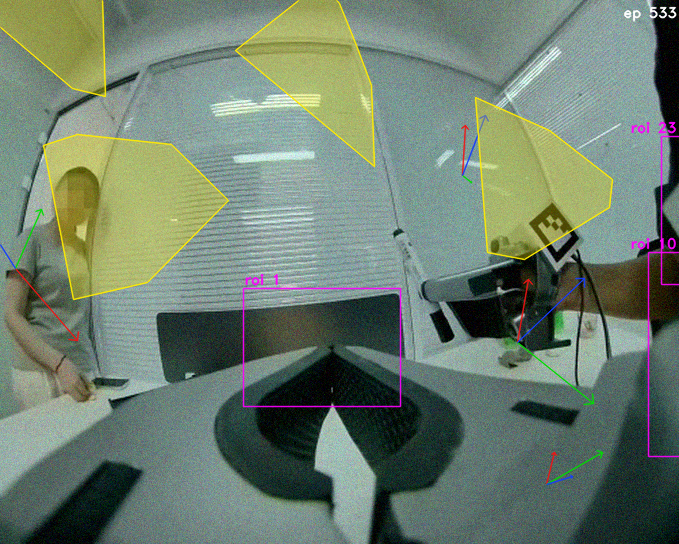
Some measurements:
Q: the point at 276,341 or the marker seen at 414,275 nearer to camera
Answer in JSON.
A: {"estimate": "marker seen at 414,275"}
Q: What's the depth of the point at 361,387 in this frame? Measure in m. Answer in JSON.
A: {"estimate_m": 0.085}
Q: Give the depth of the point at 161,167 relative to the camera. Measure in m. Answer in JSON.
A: {"estimate_m": 0.578}
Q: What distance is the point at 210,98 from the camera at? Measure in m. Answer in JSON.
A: {"estimate_m": 0.628}
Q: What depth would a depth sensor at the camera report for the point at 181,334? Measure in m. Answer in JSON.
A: {"estimate_m": 0.533}
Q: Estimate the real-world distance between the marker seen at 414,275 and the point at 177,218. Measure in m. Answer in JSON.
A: {"estimate_m": 0.770}
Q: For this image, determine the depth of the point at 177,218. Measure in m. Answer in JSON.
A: {"estimate_m": 0.585}
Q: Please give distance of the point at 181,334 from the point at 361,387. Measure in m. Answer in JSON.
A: {"estimate_m": 0.687}
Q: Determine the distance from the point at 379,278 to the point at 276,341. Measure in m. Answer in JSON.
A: {"estimate_m": 0.393}
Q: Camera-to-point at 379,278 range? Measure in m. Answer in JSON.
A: {"estimate_m": 0.703}
